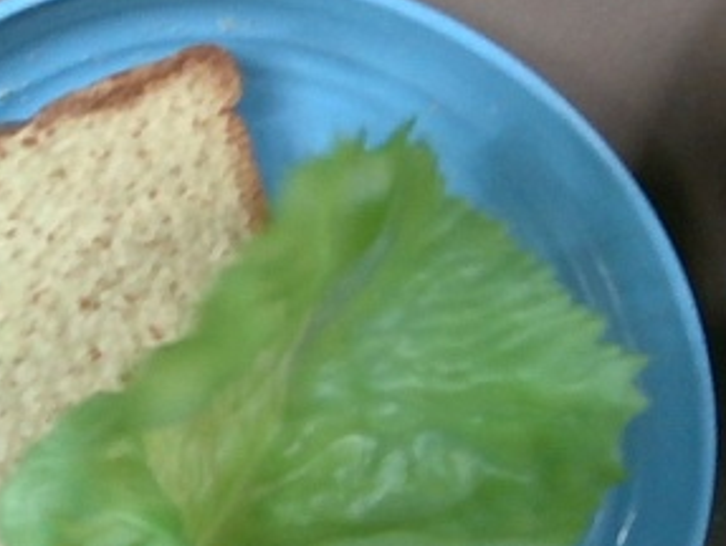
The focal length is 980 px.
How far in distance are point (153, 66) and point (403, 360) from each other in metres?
0.081

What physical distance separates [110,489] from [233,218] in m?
0.064

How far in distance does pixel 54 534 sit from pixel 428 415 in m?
0.057

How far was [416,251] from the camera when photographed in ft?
0.494

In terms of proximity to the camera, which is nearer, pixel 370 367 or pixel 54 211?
pixel 370 367

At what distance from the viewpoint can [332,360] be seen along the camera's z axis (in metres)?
0.142

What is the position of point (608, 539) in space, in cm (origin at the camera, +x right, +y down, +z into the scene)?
(5.1, 5.6, 21.1)

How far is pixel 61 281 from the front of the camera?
18.2cm

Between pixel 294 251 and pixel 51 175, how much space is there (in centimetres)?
6.1

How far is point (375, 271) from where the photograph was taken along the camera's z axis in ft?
0.485

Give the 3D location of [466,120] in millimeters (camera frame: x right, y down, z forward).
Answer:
(20, -30, 197)

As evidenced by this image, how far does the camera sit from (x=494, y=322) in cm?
15.0

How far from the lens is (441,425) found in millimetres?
144

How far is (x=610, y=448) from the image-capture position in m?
0.153

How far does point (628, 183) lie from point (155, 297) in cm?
9.0

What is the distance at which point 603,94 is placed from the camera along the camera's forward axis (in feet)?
0.683

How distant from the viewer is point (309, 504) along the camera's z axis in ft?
0.450

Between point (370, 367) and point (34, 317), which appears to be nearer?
point (370, 367)

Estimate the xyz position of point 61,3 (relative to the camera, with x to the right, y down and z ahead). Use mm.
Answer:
(-57, -51, 181)
